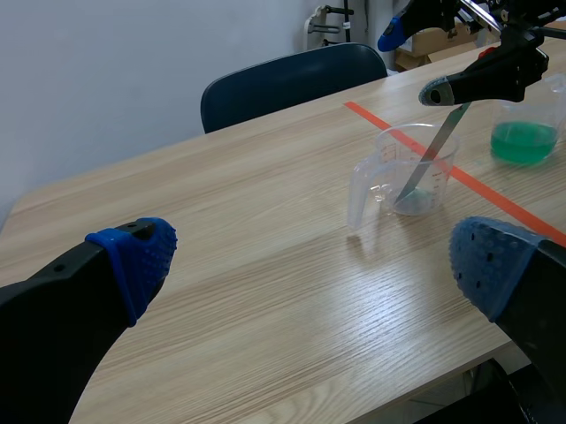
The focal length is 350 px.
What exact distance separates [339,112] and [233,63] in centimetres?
90.4

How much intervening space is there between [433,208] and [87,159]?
72.9 centimetres

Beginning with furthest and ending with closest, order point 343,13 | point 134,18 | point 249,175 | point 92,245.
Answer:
point 343,13 → point 134,18 → point 249,175 → point 92,245

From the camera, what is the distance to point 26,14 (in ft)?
2.11

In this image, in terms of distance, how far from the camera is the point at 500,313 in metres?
0.09

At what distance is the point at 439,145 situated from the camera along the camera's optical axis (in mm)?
395

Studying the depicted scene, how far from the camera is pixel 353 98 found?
0.72 m

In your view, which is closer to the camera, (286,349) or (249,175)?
(286,349)

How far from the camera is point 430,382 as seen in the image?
0.920 ft

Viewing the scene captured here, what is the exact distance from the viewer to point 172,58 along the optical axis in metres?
1.04

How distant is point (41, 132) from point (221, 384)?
2.114ft

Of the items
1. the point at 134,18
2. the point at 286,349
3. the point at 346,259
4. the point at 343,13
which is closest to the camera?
the point at 286,349

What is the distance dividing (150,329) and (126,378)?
0.05 meters

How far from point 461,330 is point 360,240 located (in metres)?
0.14

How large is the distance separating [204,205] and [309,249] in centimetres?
19.3

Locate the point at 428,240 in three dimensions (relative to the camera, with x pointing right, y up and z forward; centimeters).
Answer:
(16.1, -2.5, 39.2)

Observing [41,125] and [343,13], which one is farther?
[343,13]

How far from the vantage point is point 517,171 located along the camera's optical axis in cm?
45.3

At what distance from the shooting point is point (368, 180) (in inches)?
15.18

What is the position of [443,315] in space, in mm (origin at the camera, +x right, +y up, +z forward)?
(146, -90, 321)

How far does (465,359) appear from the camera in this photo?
0.945ft

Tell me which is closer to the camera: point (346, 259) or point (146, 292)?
point (146, 292)

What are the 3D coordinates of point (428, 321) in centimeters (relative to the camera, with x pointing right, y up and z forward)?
(13.1, -9.5, 31.9)
